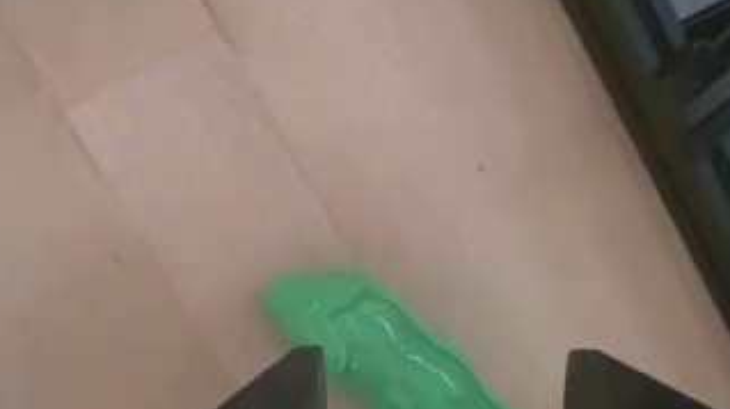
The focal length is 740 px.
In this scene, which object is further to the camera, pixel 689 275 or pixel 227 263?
pixel 689 275

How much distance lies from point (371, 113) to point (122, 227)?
75 millimetres

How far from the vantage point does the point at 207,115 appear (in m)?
0.20

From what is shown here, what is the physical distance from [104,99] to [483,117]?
4.19 inches

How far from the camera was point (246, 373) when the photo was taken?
0.20 metres

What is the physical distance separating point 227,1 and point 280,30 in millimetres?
16

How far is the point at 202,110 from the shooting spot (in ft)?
0.66

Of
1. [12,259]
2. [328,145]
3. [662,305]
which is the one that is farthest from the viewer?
[662,305]

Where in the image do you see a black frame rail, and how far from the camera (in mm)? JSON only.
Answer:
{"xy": [708, 204], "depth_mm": 228}

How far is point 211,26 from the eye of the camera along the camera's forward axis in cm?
20.3

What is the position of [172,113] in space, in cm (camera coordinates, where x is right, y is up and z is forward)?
(-5.0, 2.4, 19.8)

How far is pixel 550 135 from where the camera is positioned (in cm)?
22.9

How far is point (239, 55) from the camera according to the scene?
0.20 metres

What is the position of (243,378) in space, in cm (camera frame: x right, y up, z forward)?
(-3.2, -4.6, 19.5)

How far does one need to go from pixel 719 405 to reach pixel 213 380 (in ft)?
0.54

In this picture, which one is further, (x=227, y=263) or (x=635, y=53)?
(x=635, y=53)

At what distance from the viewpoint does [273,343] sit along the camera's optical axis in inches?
7.82

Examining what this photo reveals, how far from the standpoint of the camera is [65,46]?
0.629 ft
